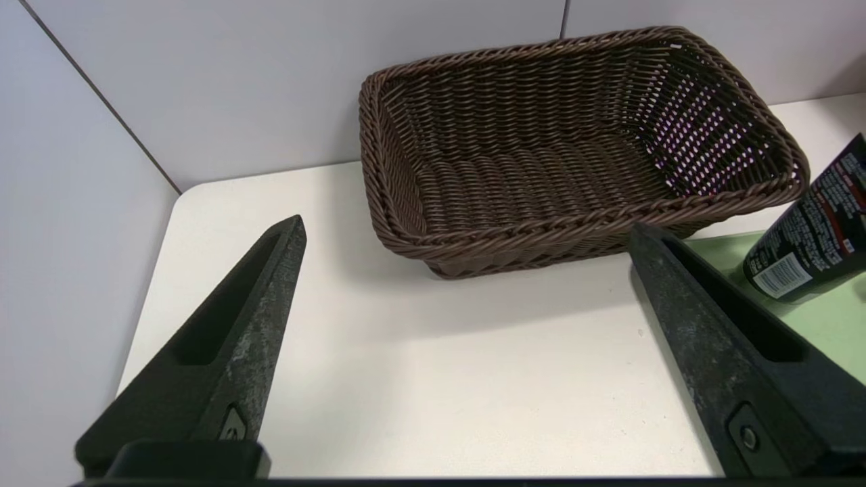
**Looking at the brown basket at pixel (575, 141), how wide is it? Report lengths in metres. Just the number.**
0.190

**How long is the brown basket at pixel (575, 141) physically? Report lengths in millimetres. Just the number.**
298

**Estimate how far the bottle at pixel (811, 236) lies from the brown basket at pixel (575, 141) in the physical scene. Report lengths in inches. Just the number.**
8.5

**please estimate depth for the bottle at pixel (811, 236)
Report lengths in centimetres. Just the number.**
27.1

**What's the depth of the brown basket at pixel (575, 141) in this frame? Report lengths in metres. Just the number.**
0.440

